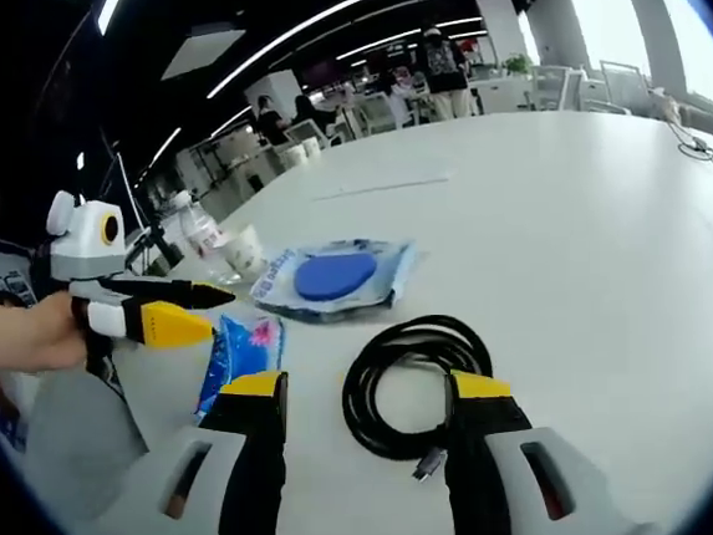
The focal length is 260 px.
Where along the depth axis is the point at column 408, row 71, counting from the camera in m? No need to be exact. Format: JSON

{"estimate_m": 2.59}

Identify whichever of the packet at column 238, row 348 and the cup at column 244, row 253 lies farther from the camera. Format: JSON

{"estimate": "cup"}

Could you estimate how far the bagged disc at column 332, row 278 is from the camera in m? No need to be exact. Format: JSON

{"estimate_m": 0.30}

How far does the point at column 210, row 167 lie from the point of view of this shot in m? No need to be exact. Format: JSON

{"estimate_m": 4.63}

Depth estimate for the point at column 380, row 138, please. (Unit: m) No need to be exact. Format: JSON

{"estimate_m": 0.92}

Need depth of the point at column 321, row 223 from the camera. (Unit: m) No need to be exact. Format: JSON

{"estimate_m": 0.47}

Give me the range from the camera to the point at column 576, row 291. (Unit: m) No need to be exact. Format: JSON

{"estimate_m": 0.17}

